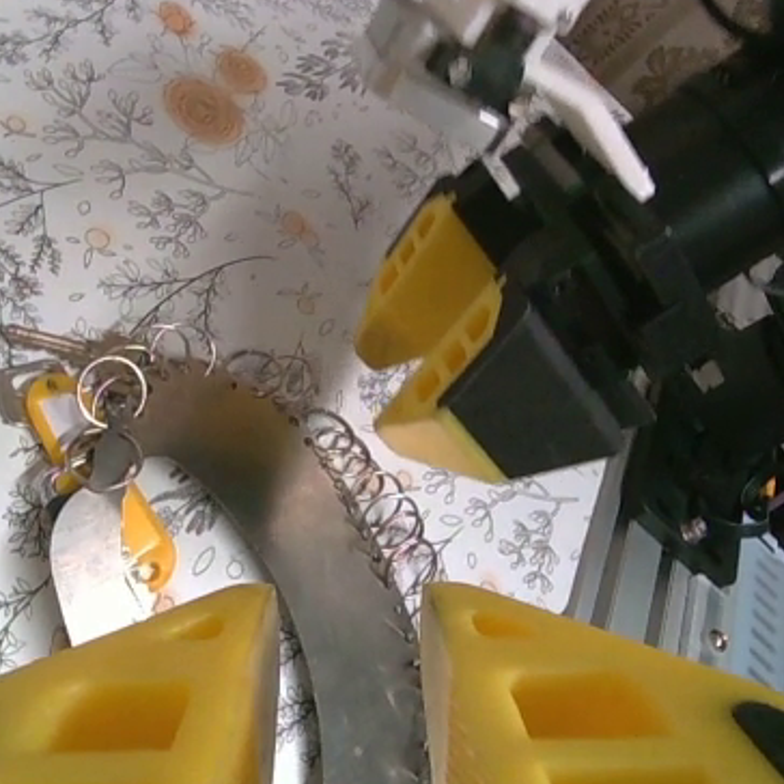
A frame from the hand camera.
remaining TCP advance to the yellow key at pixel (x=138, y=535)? 13.3 centimeters.
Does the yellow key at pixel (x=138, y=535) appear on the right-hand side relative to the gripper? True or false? False.
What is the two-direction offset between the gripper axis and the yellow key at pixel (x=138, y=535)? 6.3 centimeters left, then 10.3 centimeters down.
